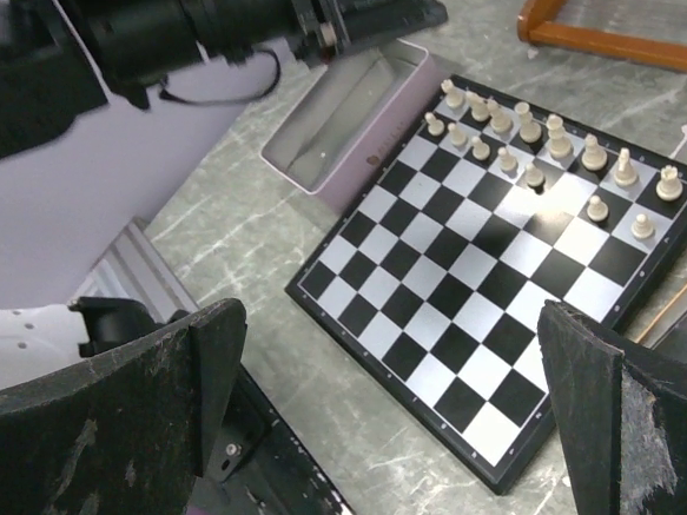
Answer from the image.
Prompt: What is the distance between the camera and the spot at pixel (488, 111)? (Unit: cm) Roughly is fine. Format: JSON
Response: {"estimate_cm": 47}

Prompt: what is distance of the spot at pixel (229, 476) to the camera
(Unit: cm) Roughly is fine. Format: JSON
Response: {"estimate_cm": 49}

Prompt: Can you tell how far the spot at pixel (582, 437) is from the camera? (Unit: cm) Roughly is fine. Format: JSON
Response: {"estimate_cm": 11}

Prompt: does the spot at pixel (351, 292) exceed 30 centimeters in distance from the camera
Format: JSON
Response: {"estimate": true}

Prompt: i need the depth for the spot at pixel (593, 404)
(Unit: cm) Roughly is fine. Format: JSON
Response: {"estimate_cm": 10}

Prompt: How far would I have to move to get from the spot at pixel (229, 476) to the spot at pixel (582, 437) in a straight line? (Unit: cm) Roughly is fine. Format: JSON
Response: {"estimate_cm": 44}

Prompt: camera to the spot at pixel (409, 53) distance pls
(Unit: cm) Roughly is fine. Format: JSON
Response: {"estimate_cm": 55}

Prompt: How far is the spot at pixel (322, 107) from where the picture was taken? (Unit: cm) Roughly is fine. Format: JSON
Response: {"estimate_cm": 60}

